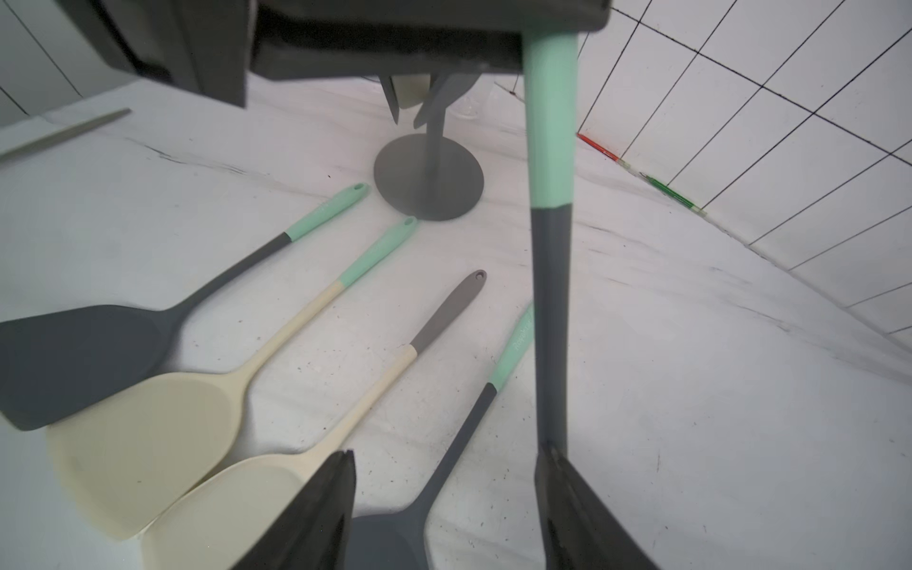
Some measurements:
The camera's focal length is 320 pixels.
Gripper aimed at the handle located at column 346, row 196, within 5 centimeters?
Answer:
No
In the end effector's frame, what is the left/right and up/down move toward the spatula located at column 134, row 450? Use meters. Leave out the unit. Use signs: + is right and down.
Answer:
-0.214, 0.105
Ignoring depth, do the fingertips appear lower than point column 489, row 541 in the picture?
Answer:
No
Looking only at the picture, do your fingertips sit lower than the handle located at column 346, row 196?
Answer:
Yes
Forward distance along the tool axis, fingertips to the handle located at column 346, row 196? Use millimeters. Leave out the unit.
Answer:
306
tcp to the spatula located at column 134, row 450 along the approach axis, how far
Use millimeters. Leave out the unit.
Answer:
84
